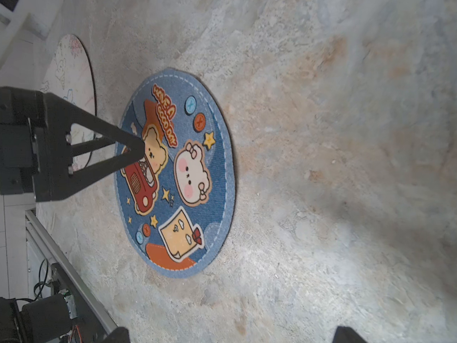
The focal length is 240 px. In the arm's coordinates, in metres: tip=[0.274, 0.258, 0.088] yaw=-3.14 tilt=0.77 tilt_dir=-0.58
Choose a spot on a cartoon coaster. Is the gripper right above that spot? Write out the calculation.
Cartoon coaster: pixel (174, 174)
Going straight down, the gripper lands at: (307, 276)
Offset right in the image ~ -0.128 m
Offset up in the image ~ 0.060 m
Image right, in the arm's axes = (cos(yaw), sin(yaw)) = (cos(-3.14), sin(-3.14)) = (-1.000, -0.002)
Image up, in the arm's axes = (-sin(yaw), cos(yaw)) = (0.002, -1.000)
Move = offset right * image right + offset up * image up = -0.128 * (-1.000, -0.002) + 0.060 * (0.002, -1.000) = (0.128, -0.060) m
New position = tip + move = (0.274, 0.258) + (0.128, -0.060) = (0.402, 0.198) m
Distance to move = sqrt(0.128**2 + (-0.060)**2) = 0.141 m
Lined up (within 0.02 m)? 0.141 >= 0.02, so no
